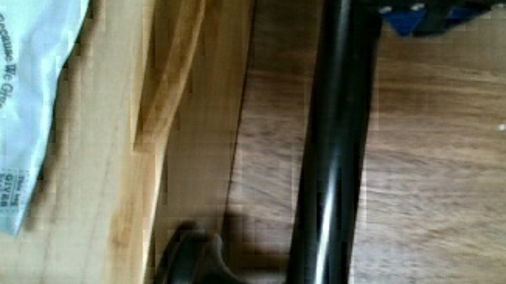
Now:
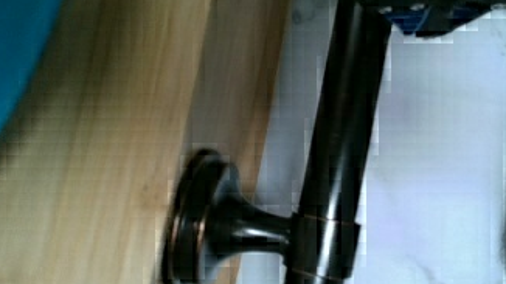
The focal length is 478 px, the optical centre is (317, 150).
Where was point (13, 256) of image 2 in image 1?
out of view
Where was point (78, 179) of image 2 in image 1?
out of view
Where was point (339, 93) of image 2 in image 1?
moved
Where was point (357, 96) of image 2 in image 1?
moved
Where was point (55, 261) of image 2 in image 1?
out of view
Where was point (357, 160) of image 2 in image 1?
moved
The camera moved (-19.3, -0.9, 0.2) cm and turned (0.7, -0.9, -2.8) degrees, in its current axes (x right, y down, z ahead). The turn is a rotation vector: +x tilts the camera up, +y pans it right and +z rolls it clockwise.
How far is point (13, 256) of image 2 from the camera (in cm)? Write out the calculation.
Same point in image 1: out of view, so can't triangulate
Depth by eye ≈ 12.6 cm
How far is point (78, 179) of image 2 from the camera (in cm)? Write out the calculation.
Same point in image 1: out of view, so can't triangulate
Depth by eye ≈ 12.8 cm
